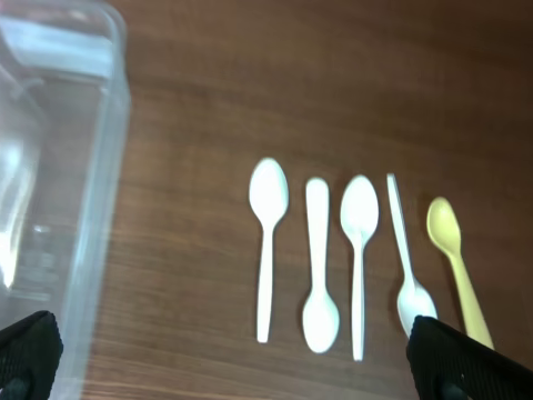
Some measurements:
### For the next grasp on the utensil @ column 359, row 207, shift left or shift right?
right

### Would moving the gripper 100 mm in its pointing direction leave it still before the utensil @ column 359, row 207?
yes

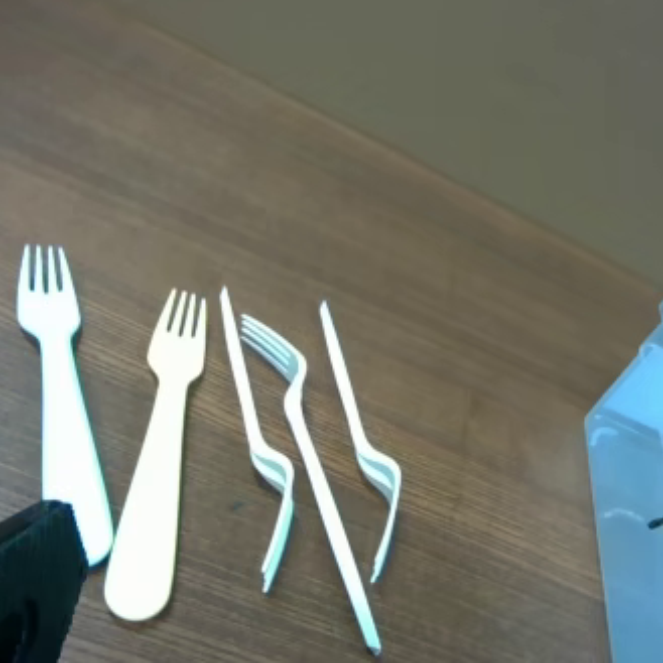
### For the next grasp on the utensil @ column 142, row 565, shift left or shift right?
left

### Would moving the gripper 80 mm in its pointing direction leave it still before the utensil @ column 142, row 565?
yes

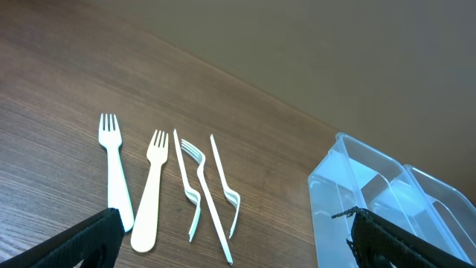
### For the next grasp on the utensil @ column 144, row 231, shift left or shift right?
left

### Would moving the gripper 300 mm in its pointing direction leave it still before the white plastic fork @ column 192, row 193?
no

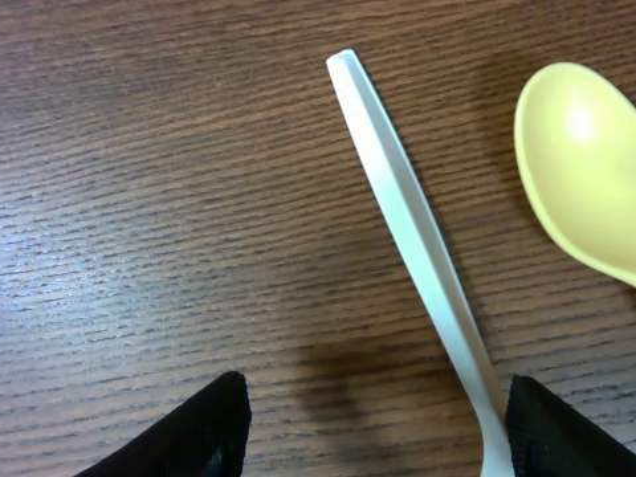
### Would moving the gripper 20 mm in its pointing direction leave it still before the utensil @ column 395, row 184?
yes

